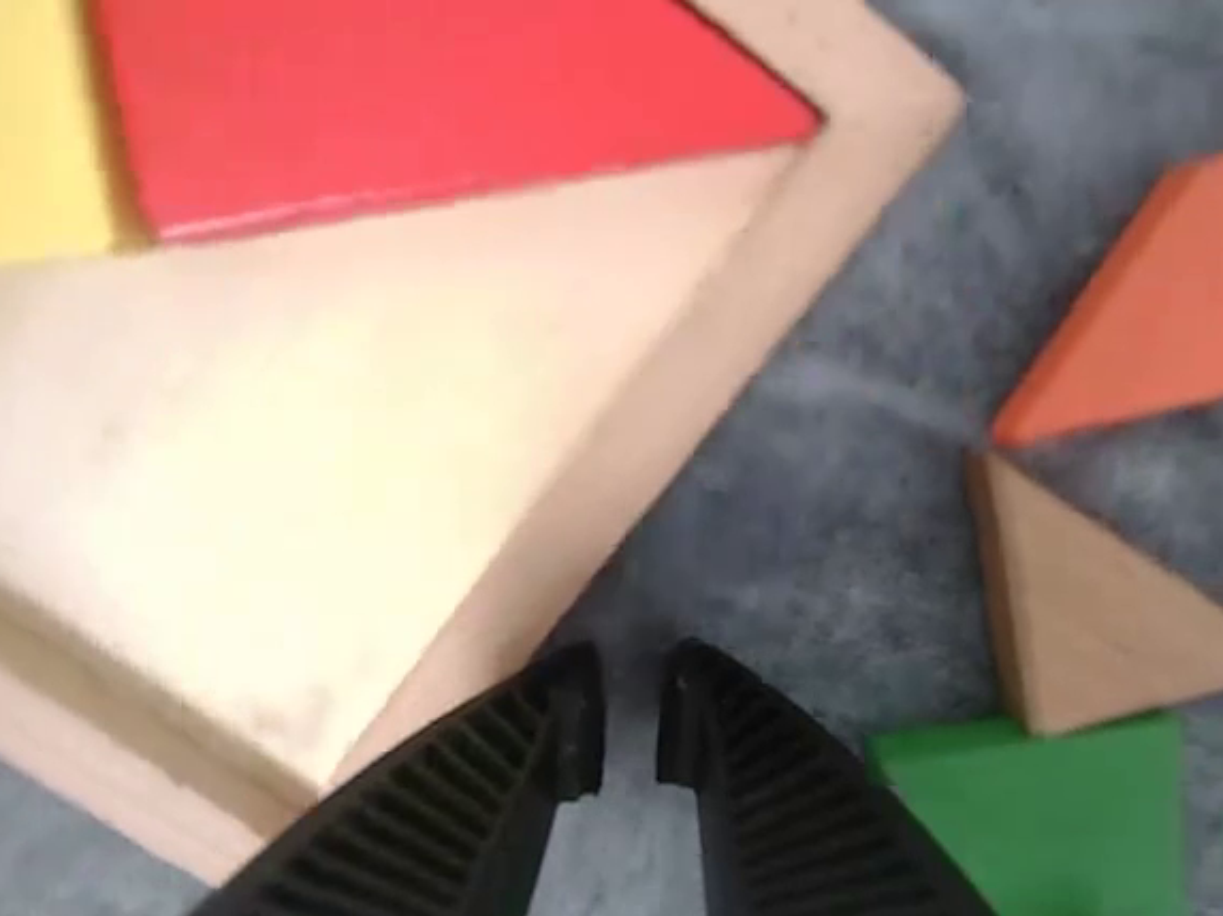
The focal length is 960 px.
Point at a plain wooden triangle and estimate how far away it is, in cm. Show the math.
Position in the image: (1096, 611)
Endpoints: (1023, 721), (1139, 552)
Size in pixels = √((1139 − 1023)² + (721 − 552)²) = 205 px
Real size ≈ 2.5 cm
Distance = focal length × real size / size in pixels = 960 × 2.5 / 205 = 11.7 cm
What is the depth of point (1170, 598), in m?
0.117
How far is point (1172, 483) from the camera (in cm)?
12.1
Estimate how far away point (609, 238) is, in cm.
11.6
